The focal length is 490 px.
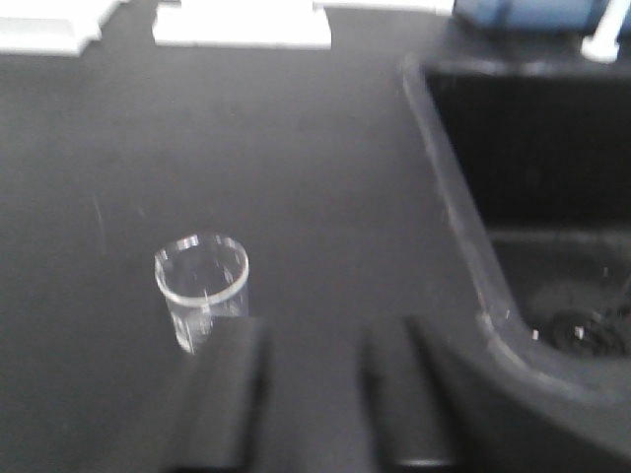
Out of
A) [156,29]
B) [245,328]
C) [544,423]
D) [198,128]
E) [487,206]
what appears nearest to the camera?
[544,423]

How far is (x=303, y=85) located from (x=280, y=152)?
130 millimetres

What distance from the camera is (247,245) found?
0.36 m

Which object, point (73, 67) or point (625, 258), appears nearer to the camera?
point (73, 67)

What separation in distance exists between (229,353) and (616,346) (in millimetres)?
726

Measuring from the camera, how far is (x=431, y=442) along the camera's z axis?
0.08 metres

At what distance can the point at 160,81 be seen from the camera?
0.53 meters

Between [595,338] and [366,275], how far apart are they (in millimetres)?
501

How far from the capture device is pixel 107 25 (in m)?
0.63

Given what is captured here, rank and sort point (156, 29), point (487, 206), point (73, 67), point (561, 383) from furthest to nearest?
point (487, 206)
point (156, 29)
point (73, 67)
point (561, 383)

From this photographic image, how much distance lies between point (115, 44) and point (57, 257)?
34.7 centimetres

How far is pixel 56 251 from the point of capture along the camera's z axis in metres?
0.34

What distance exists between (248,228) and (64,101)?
263 millimetres

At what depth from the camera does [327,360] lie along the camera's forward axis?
0.29 m

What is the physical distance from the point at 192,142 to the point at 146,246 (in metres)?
0.13

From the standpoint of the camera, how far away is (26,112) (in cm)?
47.1

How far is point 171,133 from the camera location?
1.502 ft

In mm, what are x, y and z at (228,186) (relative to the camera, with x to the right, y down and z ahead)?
(-71, -29, 405)

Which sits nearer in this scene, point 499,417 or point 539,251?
point 499,417

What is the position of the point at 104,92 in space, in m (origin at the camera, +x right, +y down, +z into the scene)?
(-0.216, -0.133, 0.505)

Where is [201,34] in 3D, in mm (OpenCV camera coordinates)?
(-139, -231, 608)

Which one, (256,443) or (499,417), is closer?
(499,417)

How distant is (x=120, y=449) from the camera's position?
0.07 m
